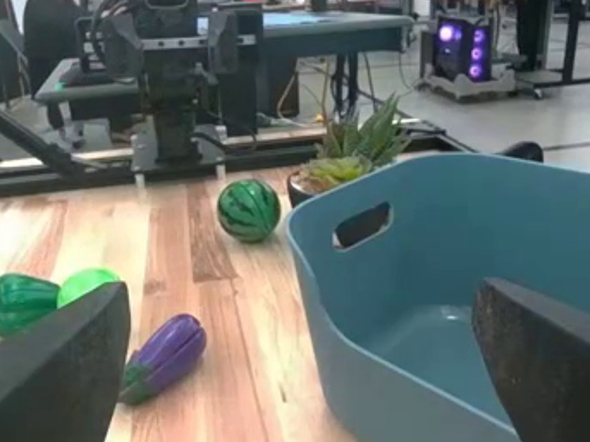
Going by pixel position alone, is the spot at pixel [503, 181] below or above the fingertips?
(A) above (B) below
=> A
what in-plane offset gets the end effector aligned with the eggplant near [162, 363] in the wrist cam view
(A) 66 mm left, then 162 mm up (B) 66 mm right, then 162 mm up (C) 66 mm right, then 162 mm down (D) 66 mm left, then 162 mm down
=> D
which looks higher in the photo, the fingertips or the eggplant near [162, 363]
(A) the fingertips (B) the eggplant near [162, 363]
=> A
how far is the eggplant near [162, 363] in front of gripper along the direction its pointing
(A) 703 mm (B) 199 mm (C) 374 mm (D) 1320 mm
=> B
